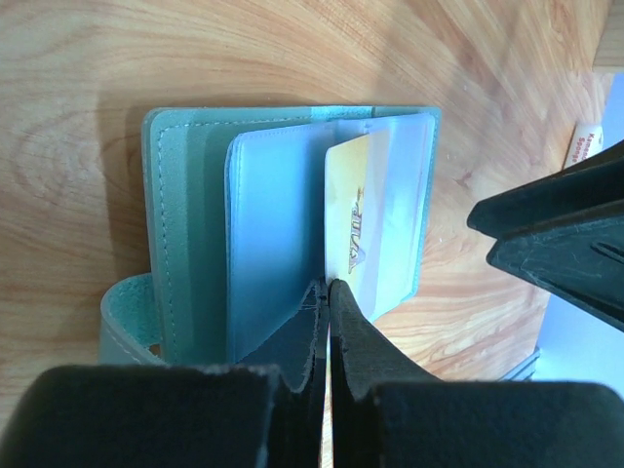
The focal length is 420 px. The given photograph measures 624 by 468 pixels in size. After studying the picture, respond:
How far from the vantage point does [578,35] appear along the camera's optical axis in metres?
0.413

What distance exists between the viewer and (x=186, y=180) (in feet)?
0.358

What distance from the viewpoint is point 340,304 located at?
4.54 inches

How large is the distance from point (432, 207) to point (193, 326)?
0.168m

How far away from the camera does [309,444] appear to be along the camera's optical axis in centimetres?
5.4

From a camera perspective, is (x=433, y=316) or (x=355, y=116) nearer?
(x=355, y=116)

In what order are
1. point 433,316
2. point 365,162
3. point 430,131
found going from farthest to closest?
point 433,316, point 430,131, point 365,162

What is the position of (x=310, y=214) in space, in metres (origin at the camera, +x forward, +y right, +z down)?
(0.140, 0.000, -0.007)

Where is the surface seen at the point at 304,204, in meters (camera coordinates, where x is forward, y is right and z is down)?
(0.137, -0.002, -0.010)

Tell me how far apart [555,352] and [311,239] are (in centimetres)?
75.3

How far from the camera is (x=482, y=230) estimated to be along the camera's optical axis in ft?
0.624

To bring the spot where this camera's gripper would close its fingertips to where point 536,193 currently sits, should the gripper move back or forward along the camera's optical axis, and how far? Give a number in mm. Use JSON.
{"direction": "forward", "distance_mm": 29}

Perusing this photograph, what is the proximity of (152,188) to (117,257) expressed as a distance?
0.021 meters

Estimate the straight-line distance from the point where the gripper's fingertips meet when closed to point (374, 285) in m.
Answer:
0.043

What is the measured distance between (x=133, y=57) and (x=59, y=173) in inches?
1.24

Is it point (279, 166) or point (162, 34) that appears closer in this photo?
point (162, 34)

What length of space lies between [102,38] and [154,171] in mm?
30

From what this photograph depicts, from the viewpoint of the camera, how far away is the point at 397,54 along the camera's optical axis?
18.1cm

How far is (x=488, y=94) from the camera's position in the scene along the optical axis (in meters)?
0.269

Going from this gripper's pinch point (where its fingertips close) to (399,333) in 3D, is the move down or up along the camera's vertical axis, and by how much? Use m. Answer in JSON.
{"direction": "down", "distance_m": 0.042}

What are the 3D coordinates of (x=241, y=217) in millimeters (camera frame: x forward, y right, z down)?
(116, -19, -4)

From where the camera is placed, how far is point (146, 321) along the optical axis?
0.113 meters

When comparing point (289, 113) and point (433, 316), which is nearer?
point (289, 113)

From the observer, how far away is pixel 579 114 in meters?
0.509

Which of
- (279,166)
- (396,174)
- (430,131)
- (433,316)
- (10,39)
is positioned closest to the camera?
(10,39)

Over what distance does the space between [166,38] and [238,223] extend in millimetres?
49

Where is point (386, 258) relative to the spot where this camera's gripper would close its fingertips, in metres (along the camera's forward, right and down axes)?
(0.040, 0.028, -0.008)
